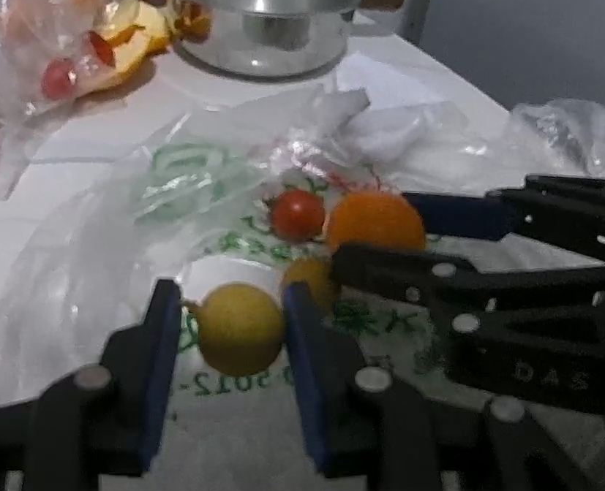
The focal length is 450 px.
the spot at pixel (19, 182) z-depth: 22.0 cm
the spot at pixel (7, 350) camera distance: 14.4 cm
pixel of the printed plastic bag: (203, 389)
distance camera to the small yellow fruit seen at (239, 327): 11.1 cm
